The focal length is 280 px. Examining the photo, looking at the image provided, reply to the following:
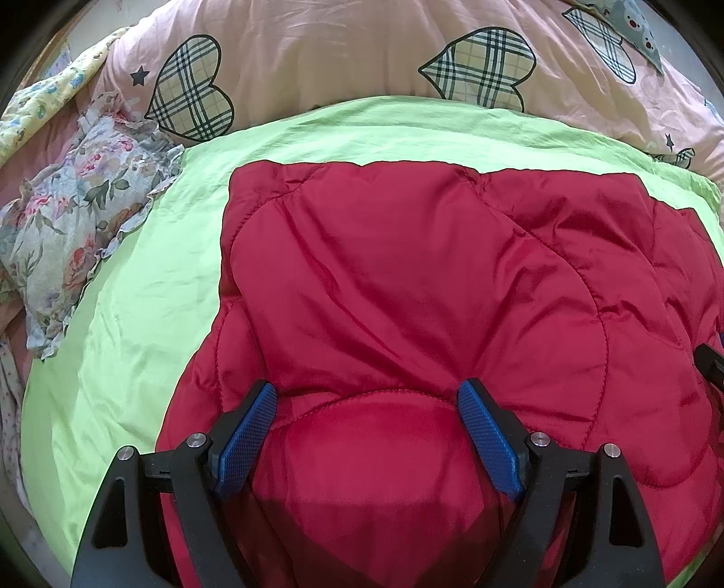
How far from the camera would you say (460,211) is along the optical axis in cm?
12.9

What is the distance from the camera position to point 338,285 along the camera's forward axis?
120mm

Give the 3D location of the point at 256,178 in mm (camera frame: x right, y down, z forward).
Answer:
(-63, -75, 146)

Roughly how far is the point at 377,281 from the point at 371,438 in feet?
0.213

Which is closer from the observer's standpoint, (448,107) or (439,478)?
(439,478)

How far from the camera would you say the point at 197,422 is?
9.6 centimetres

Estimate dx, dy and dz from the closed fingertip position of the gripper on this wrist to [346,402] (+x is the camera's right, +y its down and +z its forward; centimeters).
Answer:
(-0.6, 0.6, -1.8)

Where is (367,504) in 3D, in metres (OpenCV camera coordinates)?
(0.002, 0.073, 0.083)

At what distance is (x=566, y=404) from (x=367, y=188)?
13.9 cm

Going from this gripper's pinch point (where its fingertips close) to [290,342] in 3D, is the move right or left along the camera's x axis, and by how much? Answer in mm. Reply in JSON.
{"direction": "left", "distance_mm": 30}

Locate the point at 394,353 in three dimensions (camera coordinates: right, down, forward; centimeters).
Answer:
(1.3, 2.0, 11.3)

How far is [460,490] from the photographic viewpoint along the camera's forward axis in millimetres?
82

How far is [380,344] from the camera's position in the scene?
11.3cm

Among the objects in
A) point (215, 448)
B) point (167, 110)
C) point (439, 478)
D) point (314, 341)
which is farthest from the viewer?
point (167, 110)

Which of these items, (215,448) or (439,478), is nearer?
(215,448)

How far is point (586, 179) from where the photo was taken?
0.119 metres

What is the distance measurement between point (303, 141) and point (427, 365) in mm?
342

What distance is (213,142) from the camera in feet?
1.177

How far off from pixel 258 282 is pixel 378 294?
0.055 meters

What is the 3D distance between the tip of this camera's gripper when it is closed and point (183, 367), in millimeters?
161

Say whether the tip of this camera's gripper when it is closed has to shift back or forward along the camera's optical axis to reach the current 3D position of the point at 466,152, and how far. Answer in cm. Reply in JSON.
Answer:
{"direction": "forward", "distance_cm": 17.3}

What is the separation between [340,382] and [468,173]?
5.46 inches

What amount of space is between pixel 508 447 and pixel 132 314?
346 millimetres

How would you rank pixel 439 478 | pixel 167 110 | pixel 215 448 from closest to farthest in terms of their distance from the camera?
pixel 215 448 < pixel 439 478 < pixel 167 110

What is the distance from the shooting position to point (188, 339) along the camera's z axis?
0.209 meters

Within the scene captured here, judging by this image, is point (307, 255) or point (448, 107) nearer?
point (307, 255)

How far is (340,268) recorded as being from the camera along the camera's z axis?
122 millimetres
